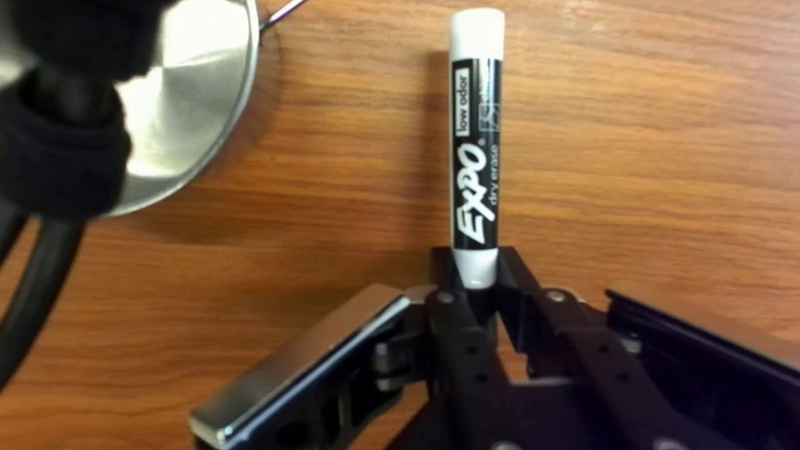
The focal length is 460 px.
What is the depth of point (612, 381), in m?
0.086
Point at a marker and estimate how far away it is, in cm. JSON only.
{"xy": [476, 24], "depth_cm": 14.2}
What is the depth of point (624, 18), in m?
0.182
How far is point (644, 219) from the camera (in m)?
0.199
